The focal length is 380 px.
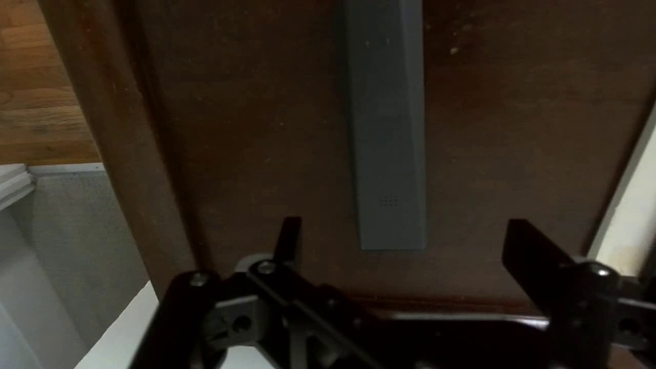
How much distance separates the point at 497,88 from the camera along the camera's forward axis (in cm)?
21.2

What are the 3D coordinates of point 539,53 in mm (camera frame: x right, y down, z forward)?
(111, -70, 200)

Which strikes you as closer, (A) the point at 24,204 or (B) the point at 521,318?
(B) the point at 521,318

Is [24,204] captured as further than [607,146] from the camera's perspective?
Yes

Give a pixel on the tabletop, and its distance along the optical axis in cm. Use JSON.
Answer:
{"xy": [256, 134], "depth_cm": 25.1}

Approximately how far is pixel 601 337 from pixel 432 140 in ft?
0.539

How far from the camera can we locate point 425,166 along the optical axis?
243 millimetres

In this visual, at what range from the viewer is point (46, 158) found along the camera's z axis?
1.216 m

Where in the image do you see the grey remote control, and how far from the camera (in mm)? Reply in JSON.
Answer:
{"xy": [387, 138], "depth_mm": 210}

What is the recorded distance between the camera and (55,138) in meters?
1.172

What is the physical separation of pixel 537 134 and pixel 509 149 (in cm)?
1.7

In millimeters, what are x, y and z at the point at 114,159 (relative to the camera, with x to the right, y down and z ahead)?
(-142, -18, 246)

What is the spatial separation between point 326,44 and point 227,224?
0.514 ft

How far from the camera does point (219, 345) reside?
111mm

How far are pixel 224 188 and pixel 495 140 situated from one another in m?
0.187

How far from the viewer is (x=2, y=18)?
100.9cm

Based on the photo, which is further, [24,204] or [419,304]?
[24,204]

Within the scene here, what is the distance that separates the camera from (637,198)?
22.1 cm

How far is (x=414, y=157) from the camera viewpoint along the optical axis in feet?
0.703
